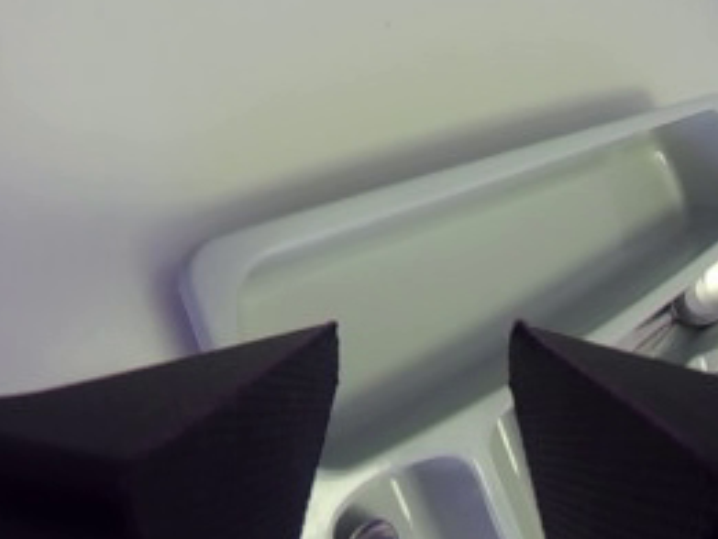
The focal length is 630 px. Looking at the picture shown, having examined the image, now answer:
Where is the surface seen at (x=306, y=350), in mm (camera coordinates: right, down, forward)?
(-8, 12, 94)

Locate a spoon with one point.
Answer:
[711,287]

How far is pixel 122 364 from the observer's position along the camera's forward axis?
0.20m

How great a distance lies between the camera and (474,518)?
0.22 metres

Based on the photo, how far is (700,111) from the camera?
1.085ft

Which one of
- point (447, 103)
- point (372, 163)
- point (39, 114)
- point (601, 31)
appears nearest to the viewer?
point (39, 114)

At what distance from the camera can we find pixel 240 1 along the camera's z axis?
0.25 m

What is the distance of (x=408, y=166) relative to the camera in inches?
10.90

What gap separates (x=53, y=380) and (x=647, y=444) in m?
0.18

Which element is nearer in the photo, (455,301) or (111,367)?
(111,367)

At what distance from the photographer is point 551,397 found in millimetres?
89

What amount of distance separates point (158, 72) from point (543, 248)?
203 mm

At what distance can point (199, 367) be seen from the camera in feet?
0.25

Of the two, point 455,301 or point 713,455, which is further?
point 455,301

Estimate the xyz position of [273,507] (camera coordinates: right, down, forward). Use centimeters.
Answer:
(-1.2, 3.4, 8.4)

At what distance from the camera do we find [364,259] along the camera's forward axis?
0.823 ft

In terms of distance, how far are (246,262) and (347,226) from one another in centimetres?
3.7
